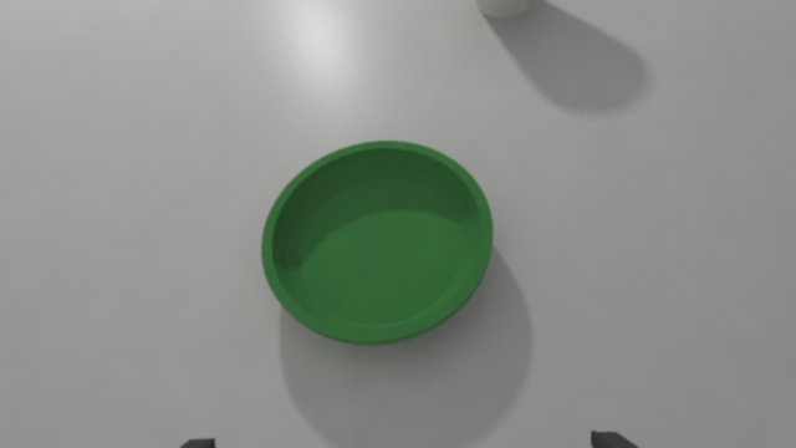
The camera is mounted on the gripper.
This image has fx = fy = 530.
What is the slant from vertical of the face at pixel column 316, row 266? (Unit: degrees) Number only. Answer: 90
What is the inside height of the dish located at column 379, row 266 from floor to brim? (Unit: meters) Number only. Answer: 0.014
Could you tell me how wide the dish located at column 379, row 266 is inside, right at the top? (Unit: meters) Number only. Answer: 0.082
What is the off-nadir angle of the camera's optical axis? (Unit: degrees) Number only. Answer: 33
